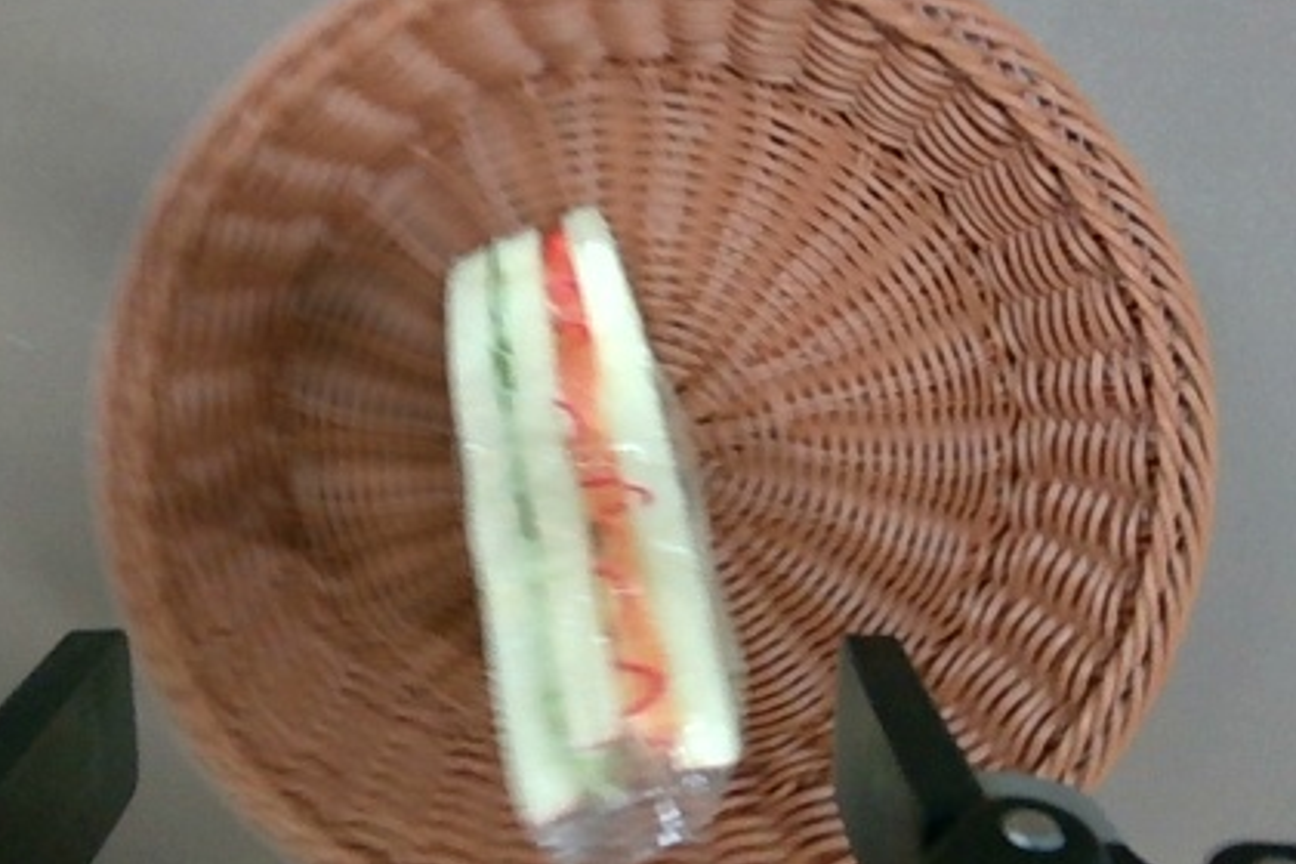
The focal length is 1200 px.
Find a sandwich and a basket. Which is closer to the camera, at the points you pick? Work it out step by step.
Sandwich: at (590, 516), depth ≈ 27.6 cm
Basket: at (945, 316), depth ≈ 34.6 cm
Compare the depths: 27.6 < 34.6
Closer: sandwich
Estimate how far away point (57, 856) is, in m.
0.126
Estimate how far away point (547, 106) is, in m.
0.345
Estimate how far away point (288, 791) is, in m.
0.334
